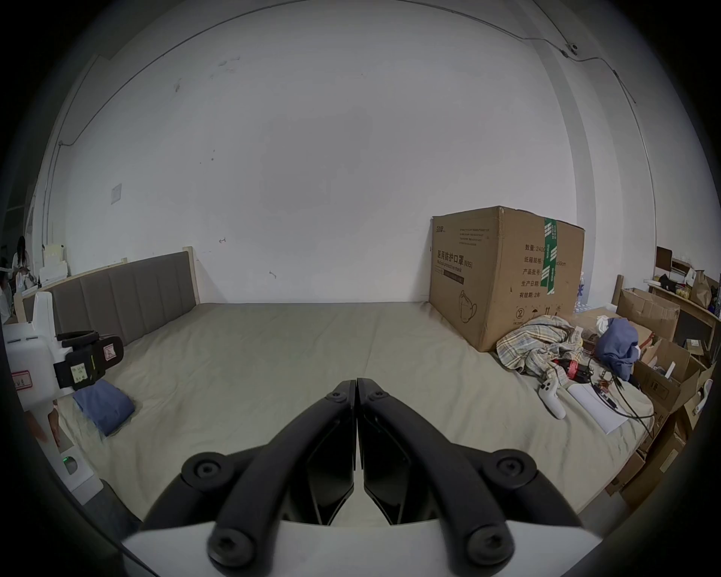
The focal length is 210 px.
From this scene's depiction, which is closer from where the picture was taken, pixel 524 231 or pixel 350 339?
pixel 524 231

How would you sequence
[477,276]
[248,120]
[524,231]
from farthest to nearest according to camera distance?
[248,120] → [477,276] → [524,231]

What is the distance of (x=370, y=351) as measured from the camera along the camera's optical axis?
0.689 meters

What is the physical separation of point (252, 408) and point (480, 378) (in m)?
0.603

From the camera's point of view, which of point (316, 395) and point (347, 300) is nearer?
point (316, 395)

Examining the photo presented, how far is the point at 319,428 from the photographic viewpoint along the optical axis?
0.065m

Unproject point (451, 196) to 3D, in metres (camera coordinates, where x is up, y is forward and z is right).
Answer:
(0.534, 1.088, 0.526)

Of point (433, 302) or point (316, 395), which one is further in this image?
point (433, 302)

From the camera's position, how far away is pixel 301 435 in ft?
0.196

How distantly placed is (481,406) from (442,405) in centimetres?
10.1

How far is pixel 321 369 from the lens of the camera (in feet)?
1.923

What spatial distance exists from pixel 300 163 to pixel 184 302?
1.069 metres

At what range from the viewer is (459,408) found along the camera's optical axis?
414 millimetres

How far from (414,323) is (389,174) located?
79.1 cm

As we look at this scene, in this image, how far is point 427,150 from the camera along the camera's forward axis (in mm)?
1014

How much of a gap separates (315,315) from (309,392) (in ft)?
1.779

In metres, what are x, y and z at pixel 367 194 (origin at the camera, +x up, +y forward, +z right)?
(0.512, 1.083, 0.038)

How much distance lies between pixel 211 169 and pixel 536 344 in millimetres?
1833

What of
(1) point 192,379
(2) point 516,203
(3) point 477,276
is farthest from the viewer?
(2) point 516,203

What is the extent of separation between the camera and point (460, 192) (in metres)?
1.082

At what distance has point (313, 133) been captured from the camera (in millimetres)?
974

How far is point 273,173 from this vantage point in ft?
3.377

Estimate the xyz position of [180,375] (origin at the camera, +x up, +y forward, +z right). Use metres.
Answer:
(-0.264, 0.464, -0.551)
